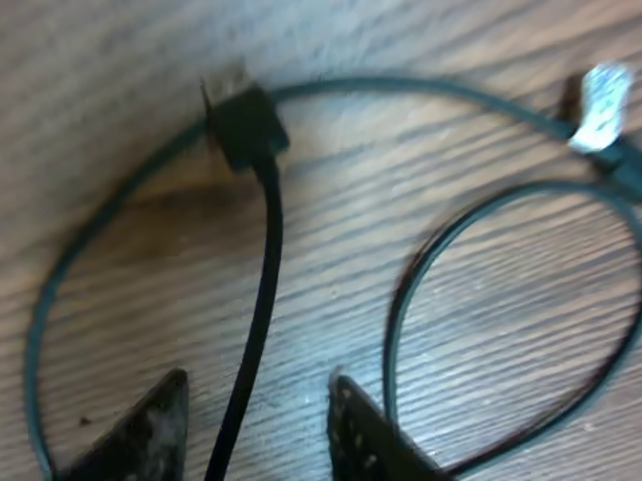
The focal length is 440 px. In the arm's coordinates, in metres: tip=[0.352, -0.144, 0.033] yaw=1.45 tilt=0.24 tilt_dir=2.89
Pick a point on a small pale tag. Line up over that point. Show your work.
Small pale tag: at (606, 82)
Spot straight below the gripper: (258, 324)
Error right in the picture ≈ 0.089 m
Error up in the picture ≈ 0.071 m
Picture right, in the arm's axes = (cos(yaw), sin(yaw)) = (cos(1.45), sin(1.45)) = (0.121, 0.993)
Picture up, in the arm's axes = (-sin(yaw), cos(yaw)) = (-0.993, 0.121)
Move = error right × picture right + error up × picture up = 0.089 × (0.121, 0.993) + 0.071 × (-0.993, 0.121) = (-0.060, 0.097) m
New position = tip + move = (0.352, -0.144) + (-0.060, 0.097) = (0.292, -0.047) m
Distance to move = √((-0.060)² + 0.097²) = 0.114 m
Lined up to begin with (within 0.02 m)? 0.114 ≥ 0.02, so no
